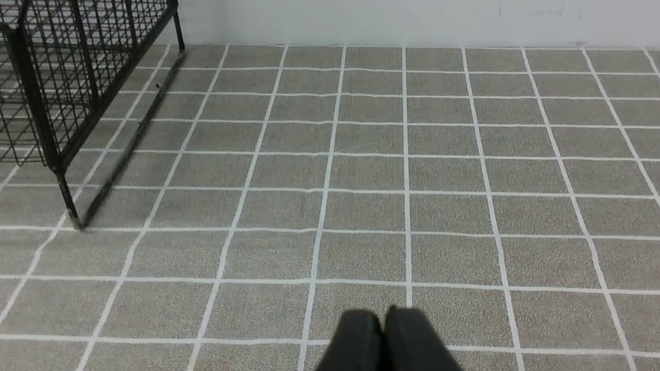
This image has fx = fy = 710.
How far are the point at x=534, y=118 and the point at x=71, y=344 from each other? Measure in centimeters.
Approximately 32.1cm.

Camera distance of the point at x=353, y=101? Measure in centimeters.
The point at x=353, y=101 sits about 51.1cm away.

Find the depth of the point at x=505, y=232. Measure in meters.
Estimated at 0.384m.

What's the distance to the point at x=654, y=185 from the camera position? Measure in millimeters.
Depth: 415mm.

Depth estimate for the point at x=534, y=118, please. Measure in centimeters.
48.1cm.

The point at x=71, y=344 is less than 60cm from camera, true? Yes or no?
Yes.

